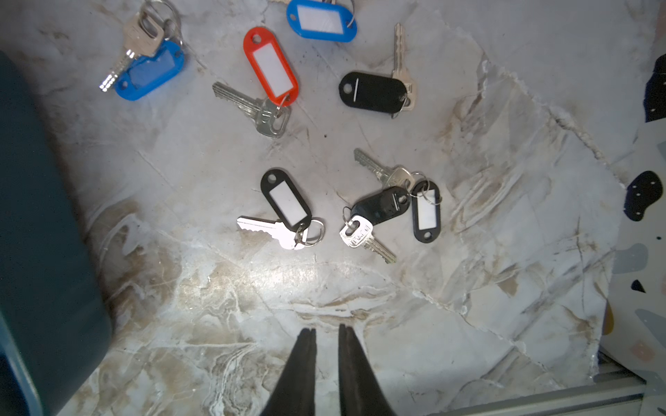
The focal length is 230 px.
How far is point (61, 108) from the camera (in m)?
0.150
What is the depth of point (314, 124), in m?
0.168
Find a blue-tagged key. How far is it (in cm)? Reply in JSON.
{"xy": [320, 20], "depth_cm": 14.6}
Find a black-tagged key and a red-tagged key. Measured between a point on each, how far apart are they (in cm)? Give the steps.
Black-tagged key: at (368, 91), depth ~ 16.4 cm
Red-tagged key: at (262, 49), depth ~ 15.3 cm
Offset across the image ~ 7.4 cm
Depth offset = 16.4 - 15.3 = 1.1 cm
Total distance = sqrt(offset across the image**2 + depth offset**2) = sqrt(7.4**2 + 1.1**2) = 7.5 cm
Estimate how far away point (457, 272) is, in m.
0.204
